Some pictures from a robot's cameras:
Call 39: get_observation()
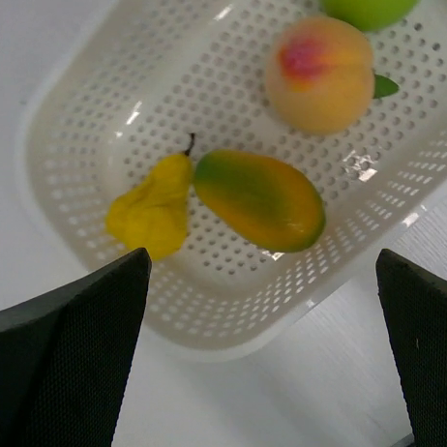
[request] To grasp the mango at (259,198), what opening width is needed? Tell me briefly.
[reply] About 61 millimetres across.
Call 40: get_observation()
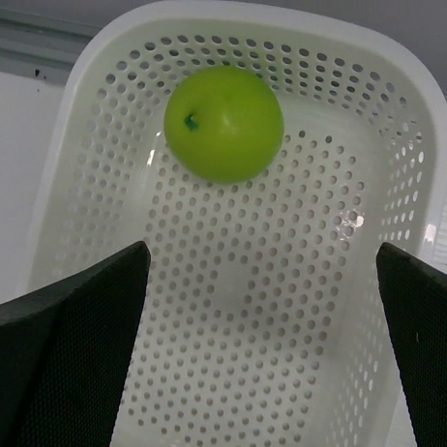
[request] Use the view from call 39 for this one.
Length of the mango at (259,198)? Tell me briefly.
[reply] Best guess, 108 millimetres.
